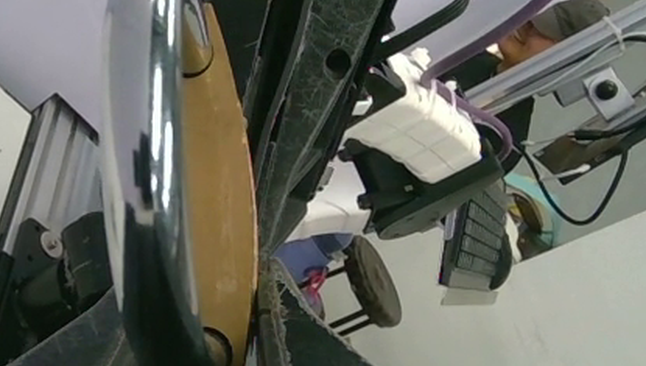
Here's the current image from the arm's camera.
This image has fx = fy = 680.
Input: Checking: how far is the surface at <92, 154> from my camera right now in cm?
Output: Approx. 82.2cm
Input: For this photo, is the surface at <262, 187> or the surface at <484, 28> closer to the camera?
Output: The surface at <262, 187>
Input: Could you estimate how far the surface at <374, 271> is from the camera in cm?
Output: Approx. 240.2cm
Input: Tell me if the surface at <2, 81> is beyond 100cm from the camera.
Output: No
